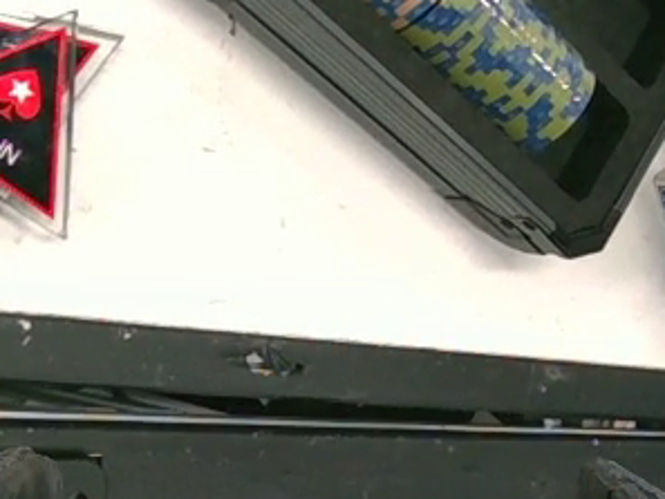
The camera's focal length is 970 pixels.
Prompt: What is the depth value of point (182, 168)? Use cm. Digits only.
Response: 34

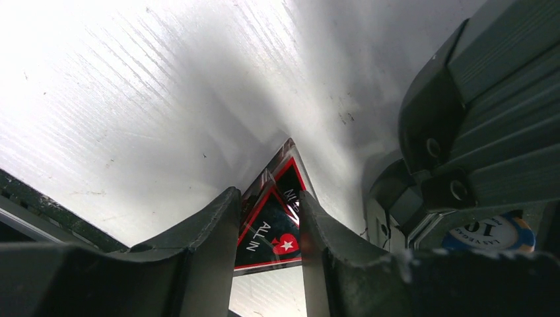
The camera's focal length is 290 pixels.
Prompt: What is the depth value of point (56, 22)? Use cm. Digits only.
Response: 11

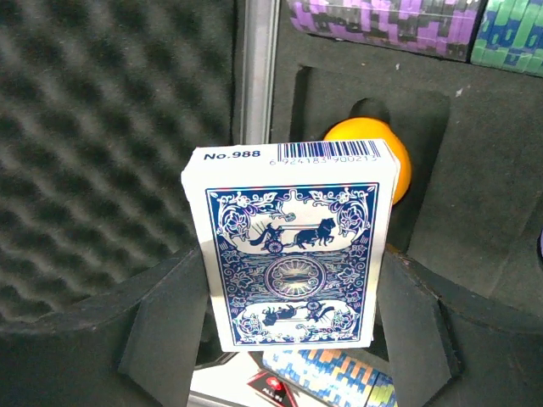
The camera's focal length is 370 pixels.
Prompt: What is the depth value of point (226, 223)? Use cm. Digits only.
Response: 12

